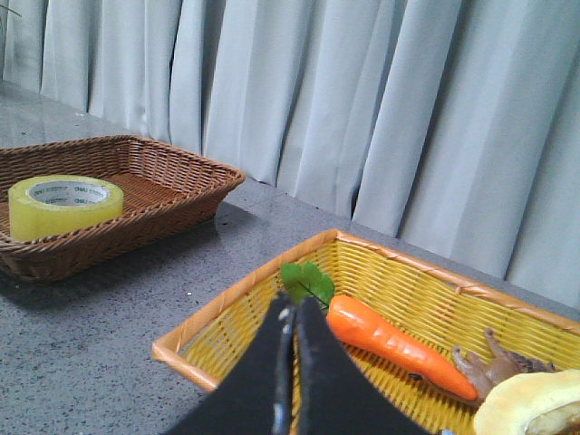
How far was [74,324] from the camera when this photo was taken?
38.6 centimetres

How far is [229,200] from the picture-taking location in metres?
0.71

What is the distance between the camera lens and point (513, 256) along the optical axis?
2.092ft

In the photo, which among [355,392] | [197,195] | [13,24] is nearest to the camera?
[355,392]

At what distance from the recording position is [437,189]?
666 mm

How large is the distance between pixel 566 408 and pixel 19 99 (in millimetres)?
1160

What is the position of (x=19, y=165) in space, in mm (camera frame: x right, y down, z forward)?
(-345, -54, 564)

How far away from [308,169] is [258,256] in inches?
9.03

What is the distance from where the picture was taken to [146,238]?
0.51 m

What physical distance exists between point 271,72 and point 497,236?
0.44m

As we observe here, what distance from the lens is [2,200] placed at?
21.39 inches

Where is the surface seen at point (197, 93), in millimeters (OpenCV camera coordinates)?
(-181, -215, 837)

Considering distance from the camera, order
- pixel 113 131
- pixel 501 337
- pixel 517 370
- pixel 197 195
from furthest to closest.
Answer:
pixel 113 131
pixel 197 195
pixel 501 337
pixel 517 370

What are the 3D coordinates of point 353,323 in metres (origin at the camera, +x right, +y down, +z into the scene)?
(0.054, 0.104, 0.401)

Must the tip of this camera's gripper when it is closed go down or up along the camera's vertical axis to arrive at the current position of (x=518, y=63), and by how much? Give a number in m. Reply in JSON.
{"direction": "up", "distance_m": 0.210}

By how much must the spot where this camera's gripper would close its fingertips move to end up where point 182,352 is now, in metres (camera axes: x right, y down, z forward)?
(-0.075, 0.065, 0.181)

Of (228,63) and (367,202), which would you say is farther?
(228,63)

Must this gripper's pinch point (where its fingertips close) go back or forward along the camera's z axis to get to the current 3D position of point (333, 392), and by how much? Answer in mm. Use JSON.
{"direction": "back", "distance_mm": 46}

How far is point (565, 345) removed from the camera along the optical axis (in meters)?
0.40

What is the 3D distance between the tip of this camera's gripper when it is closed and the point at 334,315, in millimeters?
303

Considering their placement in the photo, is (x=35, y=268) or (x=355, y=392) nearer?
(x=355, y=392)

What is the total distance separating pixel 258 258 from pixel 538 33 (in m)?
0.44

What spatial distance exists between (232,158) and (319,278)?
1.514 ft

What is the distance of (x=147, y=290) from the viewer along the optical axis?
45.0cm

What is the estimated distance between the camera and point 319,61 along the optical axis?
0.68 metres

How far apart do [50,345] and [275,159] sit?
1.668 feet

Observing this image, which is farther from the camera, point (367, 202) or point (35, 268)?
point (367, 202)
